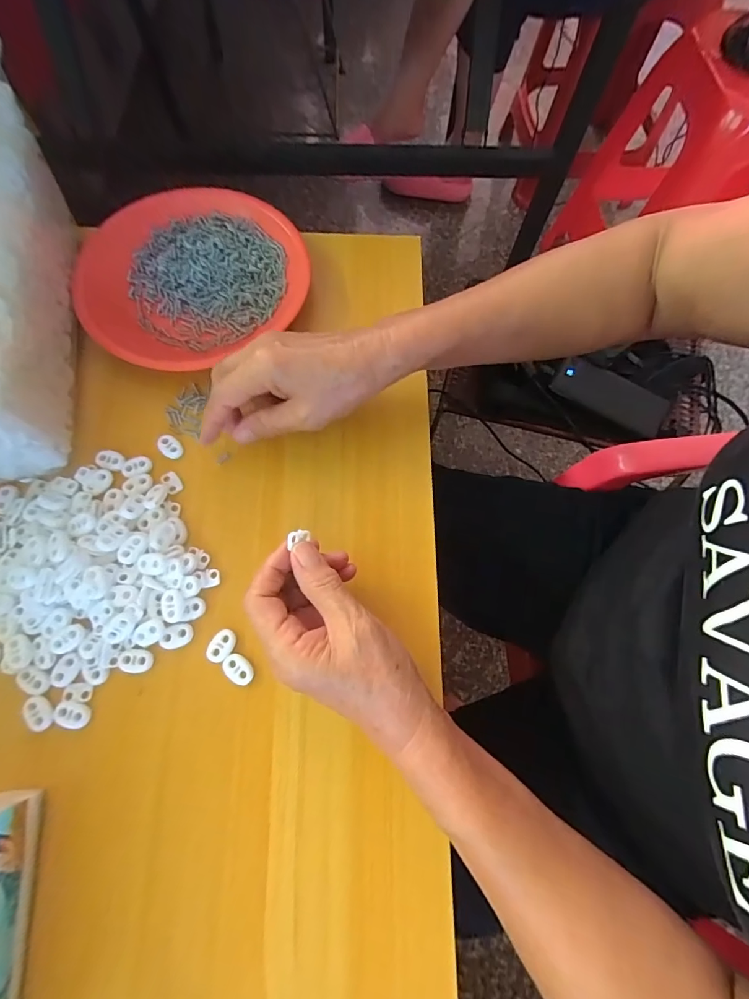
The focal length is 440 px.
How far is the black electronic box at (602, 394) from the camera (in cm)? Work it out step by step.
Endpoints: (557, 369), (663, 424)
Physical size ≈ 16.2 cm
Apparent size = sqrt((663 - 557)^2 + (424 - 369)^2) = 119 px
Depth = focal length * physical size / apparent size = 440 * 16.2 / 119 = 59.9 cm
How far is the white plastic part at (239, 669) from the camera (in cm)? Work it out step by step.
Endpoints: (226, 657), (250, 682)
Physical size ≈ 2.4 cm
Apparent size = sqrt((250 - 226)^2 + (682 - 657)^2) = 35 px
Depth = focal length * physical size / apparent size = 440 * 2.4 / 35 = 30.2 cm
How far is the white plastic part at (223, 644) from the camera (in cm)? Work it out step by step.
Endpoints: (234, 633), (207, 660)
Physical size ≈ 2.6 cm
Apparent size = sqrt((234 - 207)^2 + (660 - 633)^2) = 38 px
Depth = focal length * physical size / apparent size = 440 * 2.6 / 38 = 30.1 cm
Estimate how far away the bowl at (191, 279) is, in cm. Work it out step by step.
Endpoints: (72, 279), (310, 279)
Physical size ≈ 21.4 cm
Apparent size = 310 - 72 = 238 px
Depth = focal length * physical size / apparent size = 440 * 21.4 / 238 = 39.6 cm
